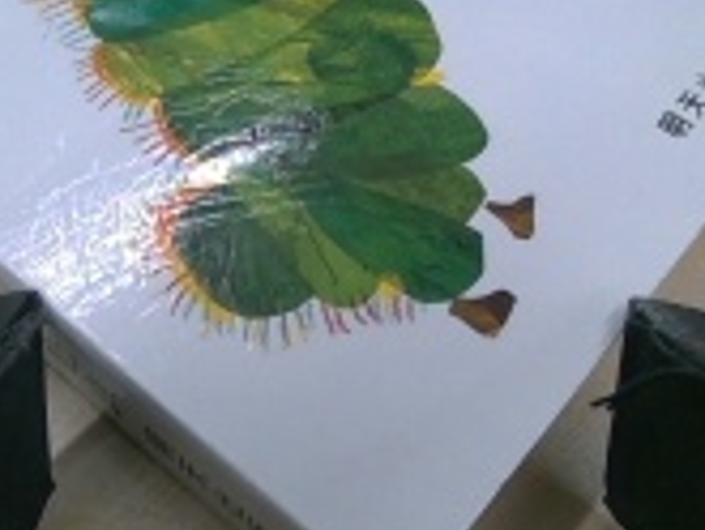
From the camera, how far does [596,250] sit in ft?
0.33

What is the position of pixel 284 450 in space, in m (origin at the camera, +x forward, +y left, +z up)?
(0.083, 0.006, -0.017)

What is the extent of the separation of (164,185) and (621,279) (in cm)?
4.8

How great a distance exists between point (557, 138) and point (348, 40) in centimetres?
2.7

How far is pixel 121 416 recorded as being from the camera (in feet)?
0.33

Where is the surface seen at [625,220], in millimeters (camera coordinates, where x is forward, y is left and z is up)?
(103, -29, 5)

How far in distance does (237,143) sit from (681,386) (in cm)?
5.0

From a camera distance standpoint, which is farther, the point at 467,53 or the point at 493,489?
the point at 467,53

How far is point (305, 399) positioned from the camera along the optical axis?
0.09m

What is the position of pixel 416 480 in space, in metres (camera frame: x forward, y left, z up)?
(0.084, -0.006, -0.019)

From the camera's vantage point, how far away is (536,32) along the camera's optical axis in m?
0.12

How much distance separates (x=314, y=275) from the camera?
9.2 centimetres

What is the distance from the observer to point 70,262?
0.09 metres

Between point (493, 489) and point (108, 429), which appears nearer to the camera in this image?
point (493, 489)

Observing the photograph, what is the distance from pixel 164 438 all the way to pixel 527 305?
0.04 m

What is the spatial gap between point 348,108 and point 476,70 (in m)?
0.02

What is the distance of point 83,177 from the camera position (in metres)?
0.09

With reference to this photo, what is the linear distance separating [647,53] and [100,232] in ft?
0.24

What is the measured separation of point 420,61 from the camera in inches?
4.37

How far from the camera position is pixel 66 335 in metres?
0.09

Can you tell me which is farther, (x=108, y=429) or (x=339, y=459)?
(x=108, y=429)
